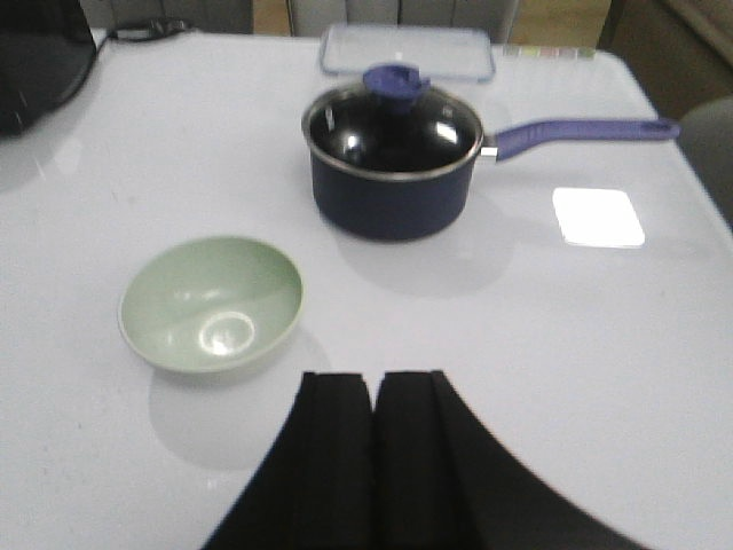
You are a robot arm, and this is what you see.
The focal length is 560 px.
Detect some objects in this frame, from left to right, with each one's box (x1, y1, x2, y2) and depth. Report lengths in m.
- light green bowl: [118, 236, 302, 372], 0.489 m
- dark blue saucepan: [301, 65, 679, 241], 0.548 m
- white square: [552, 188, 645, 247], 0.582 m

